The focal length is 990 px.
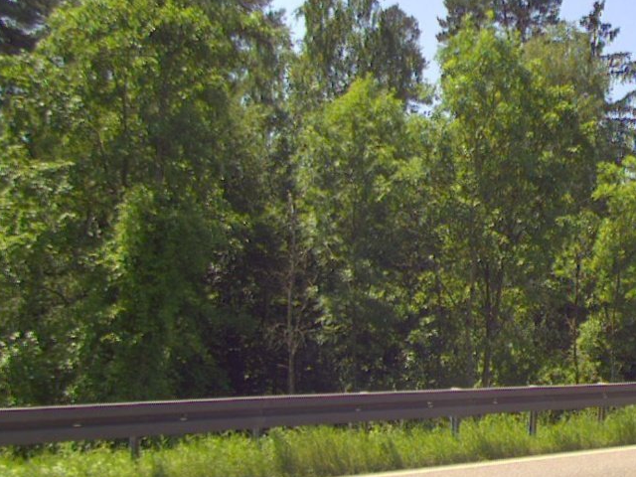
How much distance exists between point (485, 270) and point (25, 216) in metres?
12.2

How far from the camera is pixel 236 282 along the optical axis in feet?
114

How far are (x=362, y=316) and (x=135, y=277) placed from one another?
301 inches

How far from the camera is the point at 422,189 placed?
25.9 metres

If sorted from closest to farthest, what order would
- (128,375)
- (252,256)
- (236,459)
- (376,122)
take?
(236,459)
(128,375)
(376,122)
(252,256)

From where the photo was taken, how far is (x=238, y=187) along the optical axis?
33420 mm

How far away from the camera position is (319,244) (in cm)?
2613

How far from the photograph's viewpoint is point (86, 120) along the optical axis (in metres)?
24.4

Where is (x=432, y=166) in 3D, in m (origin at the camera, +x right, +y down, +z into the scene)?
(2.77, -1.65, 23.65)

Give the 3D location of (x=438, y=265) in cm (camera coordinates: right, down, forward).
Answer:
(335, 73, 2717)

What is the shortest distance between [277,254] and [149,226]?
1161 cm

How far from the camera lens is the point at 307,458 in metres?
10.1

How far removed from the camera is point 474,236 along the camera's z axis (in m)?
26.4

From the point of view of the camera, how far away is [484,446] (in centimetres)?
1123

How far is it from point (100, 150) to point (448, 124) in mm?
8498

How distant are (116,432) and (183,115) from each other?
11964mm

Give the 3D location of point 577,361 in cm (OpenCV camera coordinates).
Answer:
(761, 343, 2803)

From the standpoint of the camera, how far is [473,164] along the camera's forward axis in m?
23.9

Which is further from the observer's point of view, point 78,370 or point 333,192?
point 333,192

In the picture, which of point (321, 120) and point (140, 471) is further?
point (321, 120)

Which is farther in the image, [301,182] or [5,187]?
[301,182]

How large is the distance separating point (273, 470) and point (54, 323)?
17348 mm

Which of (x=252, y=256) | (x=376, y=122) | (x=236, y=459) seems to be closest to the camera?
(x=236, y=459)
